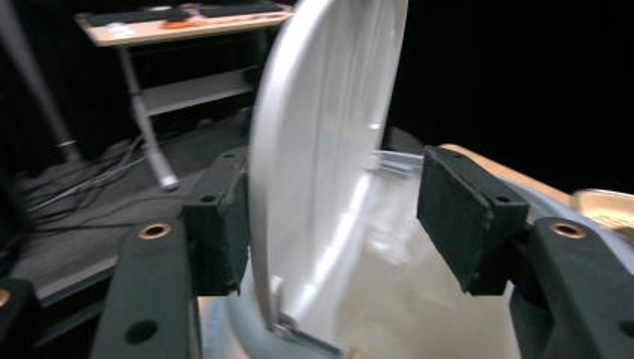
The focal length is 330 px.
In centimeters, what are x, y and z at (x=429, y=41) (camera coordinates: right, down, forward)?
(48.4, -59.6, 138.9)

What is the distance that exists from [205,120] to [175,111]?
21.9 centimetres

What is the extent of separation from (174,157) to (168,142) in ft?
0.632

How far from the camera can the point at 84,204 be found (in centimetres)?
155.4

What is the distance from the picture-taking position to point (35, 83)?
158.4 centimetres

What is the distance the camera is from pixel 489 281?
8.1cm

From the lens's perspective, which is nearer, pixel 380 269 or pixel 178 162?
pixel 380 269

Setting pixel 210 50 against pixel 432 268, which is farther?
pixel 210 50

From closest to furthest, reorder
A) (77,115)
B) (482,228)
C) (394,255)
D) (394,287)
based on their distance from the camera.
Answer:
(482,228)
(394,255)
(394,287)
(77,115)

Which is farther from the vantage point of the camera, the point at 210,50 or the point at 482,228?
the point at 210,50

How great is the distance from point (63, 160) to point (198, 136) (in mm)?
750

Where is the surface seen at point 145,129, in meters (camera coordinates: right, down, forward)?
(-0.942, -0.277, 1.775)

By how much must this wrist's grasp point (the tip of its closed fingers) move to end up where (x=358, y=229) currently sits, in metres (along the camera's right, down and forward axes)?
(0.025, 0.041, 0.128)

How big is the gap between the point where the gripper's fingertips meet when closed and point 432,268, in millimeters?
208

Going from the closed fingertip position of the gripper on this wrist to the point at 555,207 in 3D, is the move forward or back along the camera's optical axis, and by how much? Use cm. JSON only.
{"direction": "forward", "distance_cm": 9.3}

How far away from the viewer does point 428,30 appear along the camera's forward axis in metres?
1.378

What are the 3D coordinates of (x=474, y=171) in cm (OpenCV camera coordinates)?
(4.4, -0.2, 9.0)

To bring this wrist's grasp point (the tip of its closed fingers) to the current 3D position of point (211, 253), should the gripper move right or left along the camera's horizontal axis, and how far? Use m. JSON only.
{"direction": "left", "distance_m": 0.030}

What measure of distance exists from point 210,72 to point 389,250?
2.103m

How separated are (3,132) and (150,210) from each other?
0.815 m

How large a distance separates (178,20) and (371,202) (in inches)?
58.61

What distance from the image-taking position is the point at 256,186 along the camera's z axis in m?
0.091

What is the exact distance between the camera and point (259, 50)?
2.021 metres

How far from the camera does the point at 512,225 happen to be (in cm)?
7.6

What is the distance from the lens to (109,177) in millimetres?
1735

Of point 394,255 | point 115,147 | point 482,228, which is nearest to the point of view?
point 482,228

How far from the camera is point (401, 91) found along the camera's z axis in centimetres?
163.2
